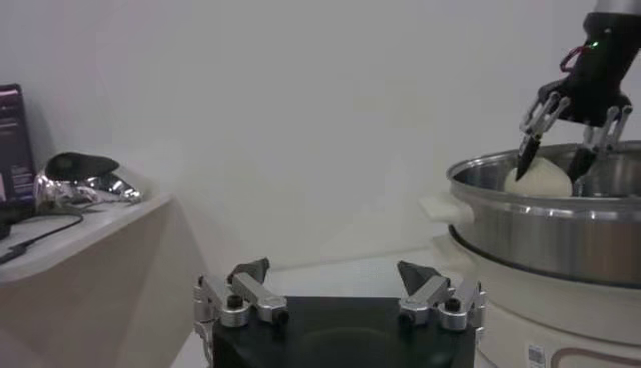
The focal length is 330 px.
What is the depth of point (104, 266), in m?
0.743
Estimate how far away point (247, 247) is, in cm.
73.0
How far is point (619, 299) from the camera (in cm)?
26.9
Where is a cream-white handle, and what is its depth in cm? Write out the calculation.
Position in the image: (446, 210)
Edges: (423, 209), (471, 209)
Size in the image = 471 - 423 = 48 px
Real size: about 5.2 cm
Depth = focal length * real size / size in the image = 330 * 5.2 / 48 = 35.8 cm
